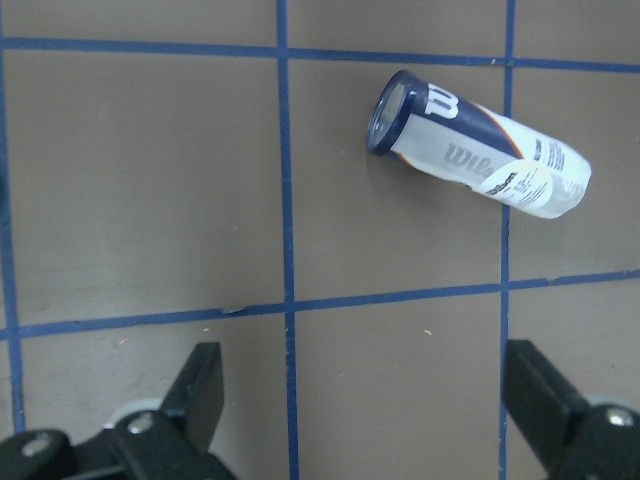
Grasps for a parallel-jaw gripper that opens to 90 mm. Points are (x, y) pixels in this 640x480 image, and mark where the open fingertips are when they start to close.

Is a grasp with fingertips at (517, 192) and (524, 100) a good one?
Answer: No

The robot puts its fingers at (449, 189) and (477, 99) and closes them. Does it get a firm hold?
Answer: Yes

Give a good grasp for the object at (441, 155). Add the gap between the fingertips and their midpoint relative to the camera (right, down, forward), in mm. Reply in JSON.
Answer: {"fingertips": [[469, 198], [497, 108]], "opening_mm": 90, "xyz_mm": [148, -81, 446]}

